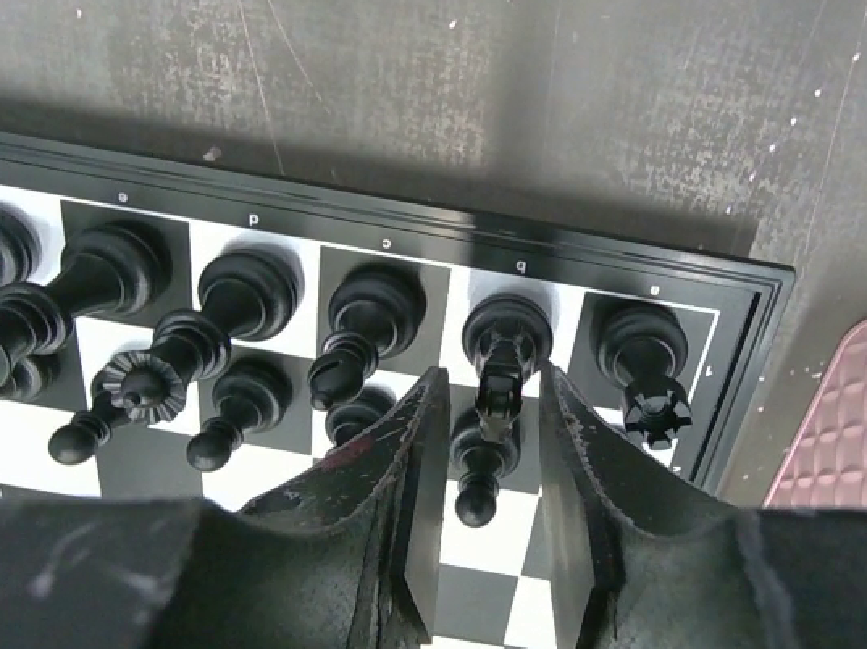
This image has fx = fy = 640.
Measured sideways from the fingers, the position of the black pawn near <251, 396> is 69 millimeters to the left.
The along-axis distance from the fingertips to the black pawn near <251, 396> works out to 11 millimeters.
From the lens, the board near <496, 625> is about 221 millimeters away.
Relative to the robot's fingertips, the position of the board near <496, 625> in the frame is lower.
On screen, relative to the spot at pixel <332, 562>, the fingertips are higher.
